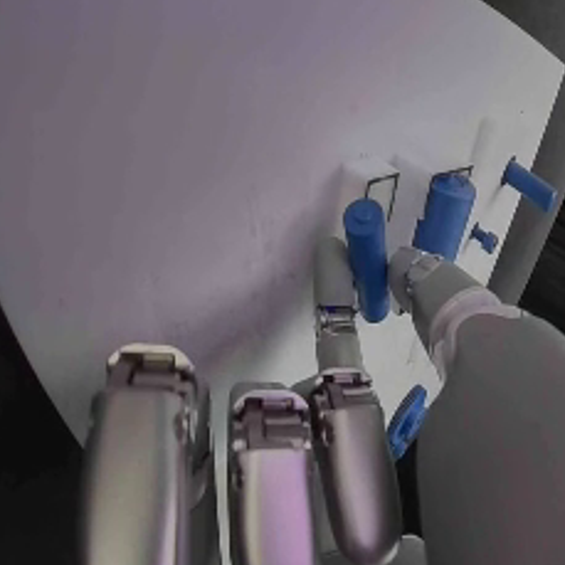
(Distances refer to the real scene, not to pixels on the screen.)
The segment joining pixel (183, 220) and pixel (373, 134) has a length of 7.9 cm.
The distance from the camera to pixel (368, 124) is 12.5 cm.
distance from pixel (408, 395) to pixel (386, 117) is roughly 25.7 cm
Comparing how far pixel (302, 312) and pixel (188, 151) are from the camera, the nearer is pixel (188, 151).
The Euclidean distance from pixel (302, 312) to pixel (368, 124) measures 7.0 cm.
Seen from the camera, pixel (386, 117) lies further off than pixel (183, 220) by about 3.1 cm.
